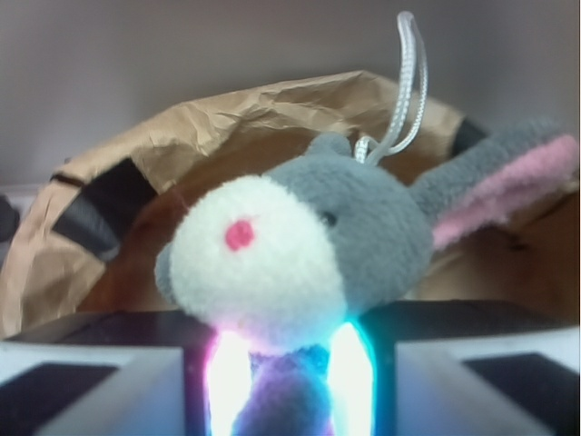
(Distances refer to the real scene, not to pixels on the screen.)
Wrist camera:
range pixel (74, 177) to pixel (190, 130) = 1.9 inches
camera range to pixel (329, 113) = 5.4 inches
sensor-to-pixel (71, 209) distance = 4.3 inches
